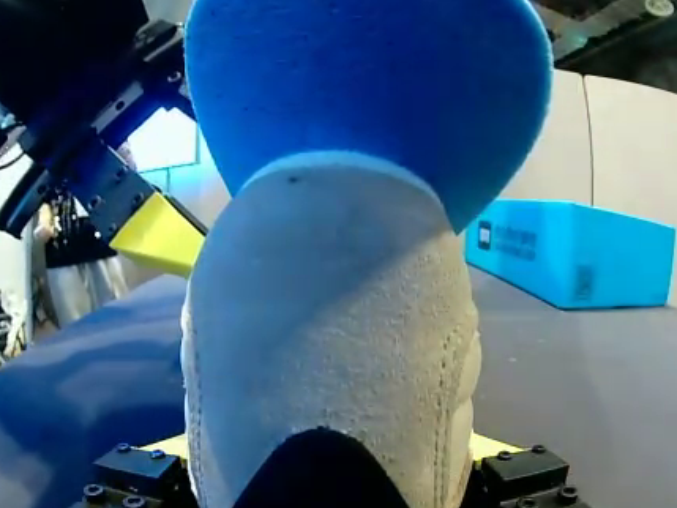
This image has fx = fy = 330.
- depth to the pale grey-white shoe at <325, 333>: 0.056 m
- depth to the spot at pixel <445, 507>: 0.054 m
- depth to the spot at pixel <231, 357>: 0.058 m
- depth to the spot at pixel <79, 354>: 0.238 m
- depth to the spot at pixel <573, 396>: 0.173 m
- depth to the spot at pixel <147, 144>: 1.751 m
